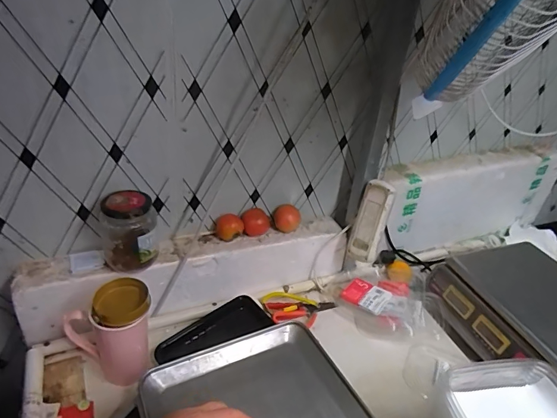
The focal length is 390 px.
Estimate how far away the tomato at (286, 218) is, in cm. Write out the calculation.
Edge pixels: (286, 203), (286, 233)
Actual size ~ 5.7 cm
Size in pixels = 233 - 203 = 30 px
Depth = focal length * actual size / size in pixels = 390 * 5.7 / 30 = 74.1 cm
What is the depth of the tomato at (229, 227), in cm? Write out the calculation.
Edge pixels: (214, 227), (244, 227)
Actual size ~ 5.4 cm
Size in pixels = 244 - 214 = 30 px
Depth = focal length * actual size / size in pixels = 390 * 5.4 / 30 = 70.2 cm
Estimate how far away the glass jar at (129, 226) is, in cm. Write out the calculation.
Edge pixels: (129, 189), (129, 271)
Actual size ~ 12.9 cm
Size in pixels = 271 - 189 = 82 px
Depth = focal length * actual size / size in pixels = 390 * 12.9 / 82 = 61.4 cm
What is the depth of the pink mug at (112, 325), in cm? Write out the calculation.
Edge pixels: (122, 277), (121, 386)
Actual size ~ 16.0 cm
Size in pixels = sqrt((122 - 121)**2 + (386 - 277)**2) = 109 px
Depth = focal length * actual size / size in pixels = 390 * 16.0 / 109 = 57.2 cm
